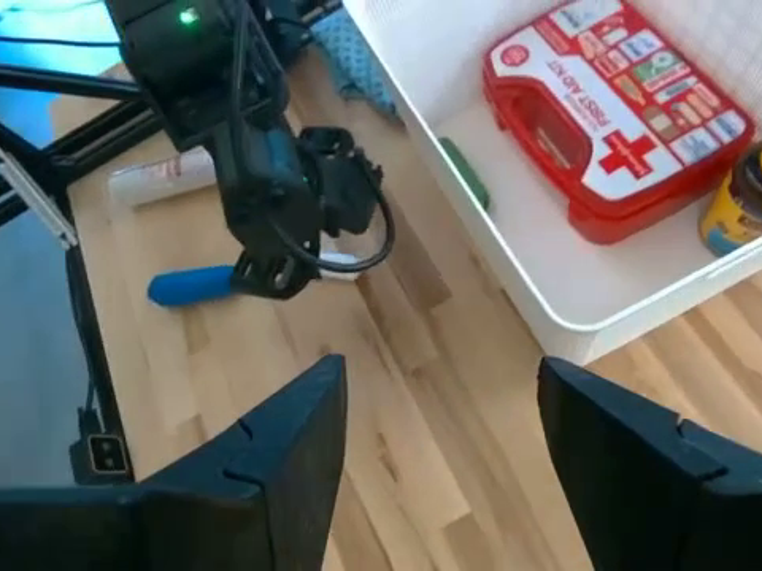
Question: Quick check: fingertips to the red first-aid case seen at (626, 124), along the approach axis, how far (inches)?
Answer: 15.5 in.

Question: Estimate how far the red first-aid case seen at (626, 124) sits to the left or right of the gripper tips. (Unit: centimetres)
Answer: 19.7 cm to the right.

